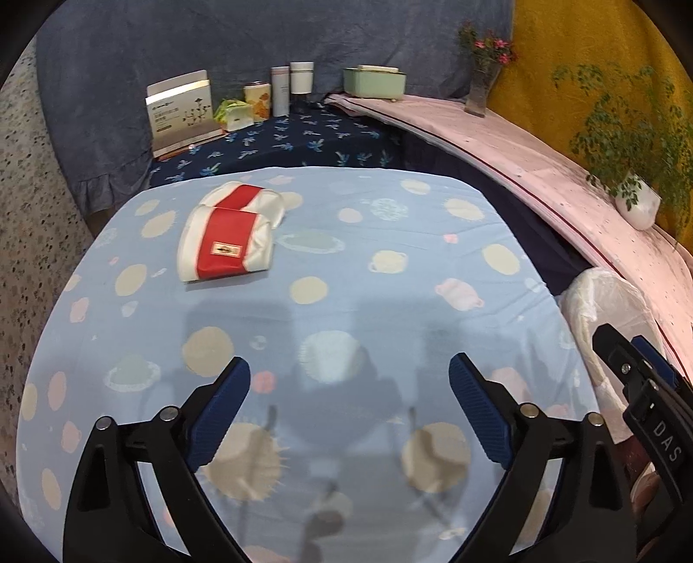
> Along the viewing direction, how far away is the point at column 494, row 371? Tell me briefly.
The range from the camera to the point at column 494, row 371 is 19.4 centimeters.
> Along the viewing direction, how far away is the point at column 299, row 270? Tell me briefly.
The range from the camera to the point at column 299, row 270 is 25.9 centimeters.
> Along the viewing direction, how far away is the point at column 536, row 254? Tell me briefly.
The range from the camera to the point at column 536, row 254 is 53.0 centimeters.
> Along the viewing direction, how far away is the point at column 176, row 351? Tell me briefly.
The range from the camera to the point at column 176, row 351 is 18.9 centimeters.
